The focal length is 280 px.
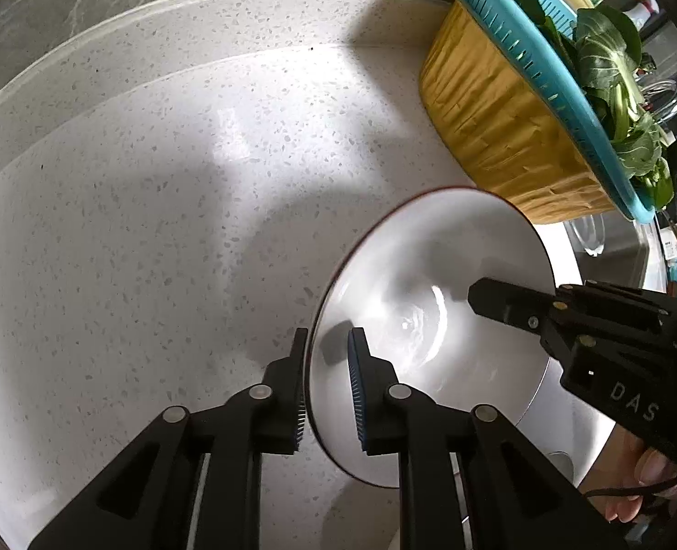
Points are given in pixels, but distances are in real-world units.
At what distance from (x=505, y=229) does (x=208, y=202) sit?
0.165 metres

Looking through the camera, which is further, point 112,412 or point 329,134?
point 329,134

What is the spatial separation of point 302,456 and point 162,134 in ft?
0.729

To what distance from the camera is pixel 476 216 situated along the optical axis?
0.126 m

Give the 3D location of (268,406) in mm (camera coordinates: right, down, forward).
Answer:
(-20, 38, 73)

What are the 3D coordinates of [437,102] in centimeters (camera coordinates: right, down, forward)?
(8.2, -14.1, 19.3)

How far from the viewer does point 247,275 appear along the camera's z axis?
150 mm

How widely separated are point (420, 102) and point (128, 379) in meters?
0.300

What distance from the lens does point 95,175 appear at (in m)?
0.128

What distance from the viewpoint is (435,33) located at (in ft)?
0.681

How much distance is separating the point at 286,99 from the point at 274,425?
200mm

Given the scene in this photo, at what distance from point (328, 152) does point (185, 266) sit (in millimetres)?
115

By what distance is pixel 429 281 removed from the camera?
0.480 ft

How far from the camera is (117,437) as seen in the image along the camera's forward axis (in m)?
0.108

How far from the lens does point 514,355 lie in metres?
0.139

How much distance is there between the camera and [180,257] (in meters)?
0.139

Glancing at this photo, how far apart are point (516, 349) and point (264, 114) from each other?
8.68 inches

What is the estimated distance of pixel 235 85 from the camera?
6.54 inches

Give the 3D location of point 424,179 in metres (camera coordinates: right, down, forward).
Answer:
(0.064, -0.071, 0.197)
